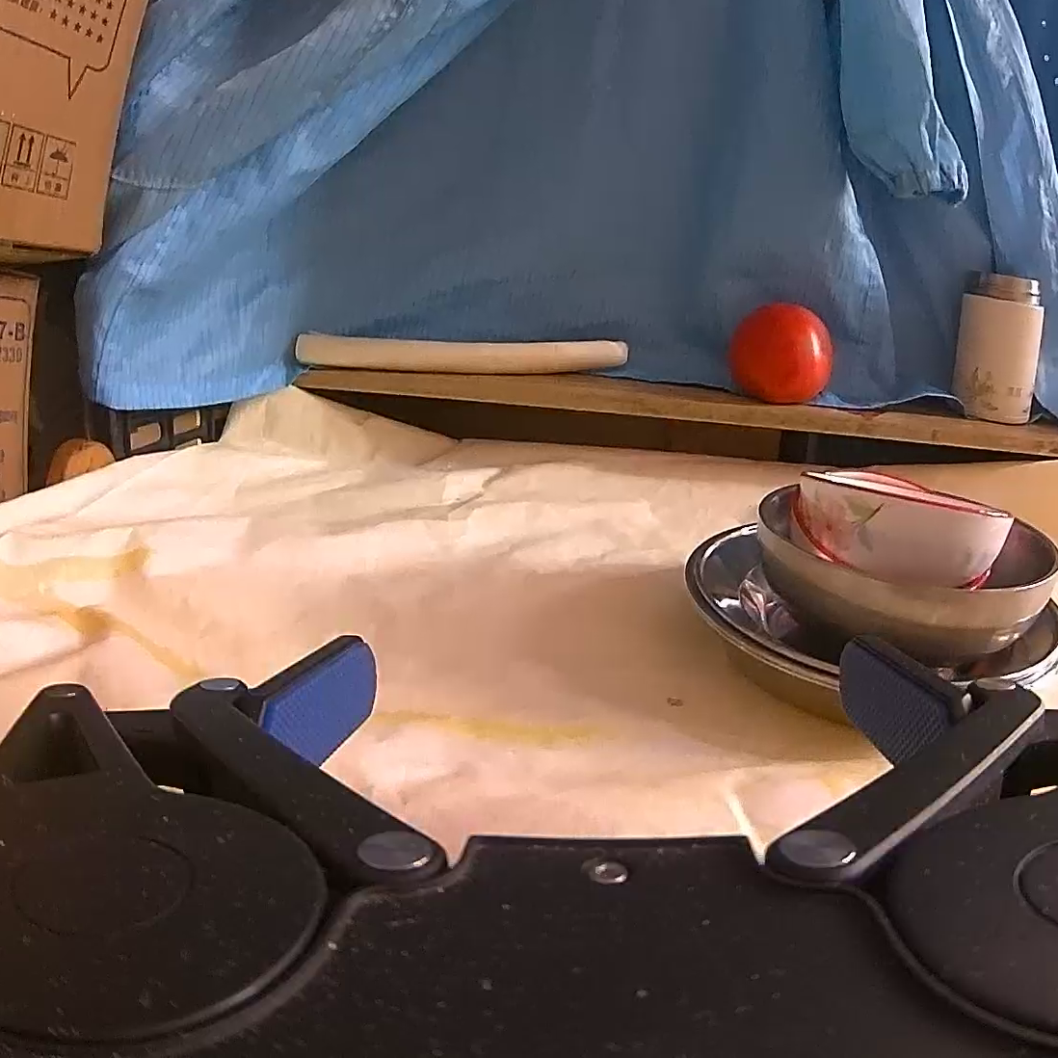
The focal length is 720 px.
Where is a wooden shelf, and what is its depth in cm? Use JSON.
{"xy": [697, 409], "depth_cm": 46.7}
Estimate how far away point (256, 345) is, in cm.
44.4
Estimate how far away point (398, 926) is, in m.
0.049
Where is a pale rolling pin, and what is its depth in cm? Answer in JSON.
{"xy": [459, 352], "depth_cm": 48.6}
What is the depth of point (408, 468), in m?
0.485
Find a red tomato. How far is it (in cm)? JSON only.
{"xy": [781, 352], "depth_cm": 46.0}
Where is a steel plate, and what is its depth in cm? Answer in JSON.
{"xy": [733, 644], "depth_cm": 24.3}
